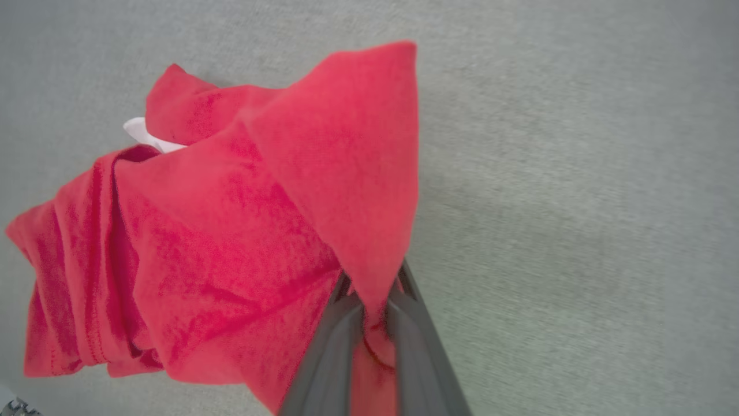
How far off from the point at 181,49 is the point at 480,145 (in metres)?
0.214

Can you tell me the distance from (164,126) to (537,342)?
0.241 m

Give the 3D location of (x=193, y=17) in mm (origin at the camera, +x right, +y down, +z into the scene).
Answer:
(-127, -137, 201)

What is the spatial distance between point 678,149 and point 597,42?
0.082 meters

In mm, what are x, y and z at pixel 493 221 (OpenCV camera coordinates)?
(71, 8, 163)

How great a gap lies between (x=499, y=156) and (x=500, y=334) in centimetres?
10.1

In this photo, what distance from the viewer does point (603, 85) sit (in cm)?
17.1

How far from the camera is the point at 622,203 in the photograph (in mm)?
160

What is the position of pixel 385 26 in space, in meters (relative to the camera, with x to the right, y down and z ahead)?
(0.011, -0.118, 0.186)

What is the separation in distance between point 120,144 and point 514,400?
29.7 cm

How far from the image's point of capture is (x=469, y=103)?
0.174 m

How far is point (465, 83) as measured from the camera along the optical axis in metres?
0.176

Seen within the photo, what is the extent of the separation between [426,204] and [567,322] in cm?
10.0

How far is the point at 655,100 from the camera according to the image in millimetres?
168

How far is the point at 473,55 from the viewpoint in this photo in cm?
17.9

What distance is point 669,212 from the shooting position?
15.7cm

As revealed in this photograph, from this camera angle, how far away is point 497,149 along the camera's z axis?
169 millimetres

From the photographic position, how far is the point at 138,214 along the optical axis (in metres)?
0.131
